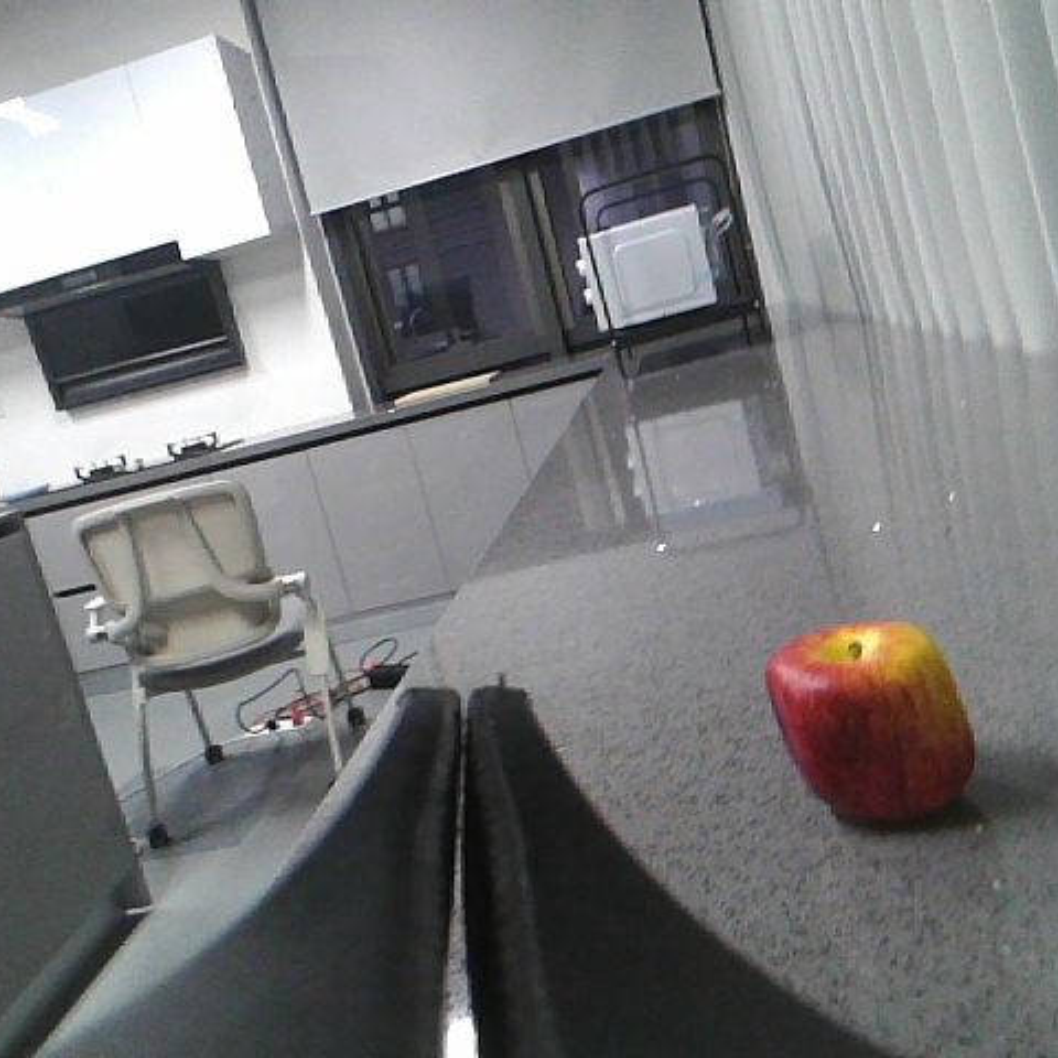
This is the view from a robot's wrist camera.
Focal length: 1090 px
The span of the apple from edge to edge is 6.2 cm.
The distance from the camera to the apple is 38.1 cm.
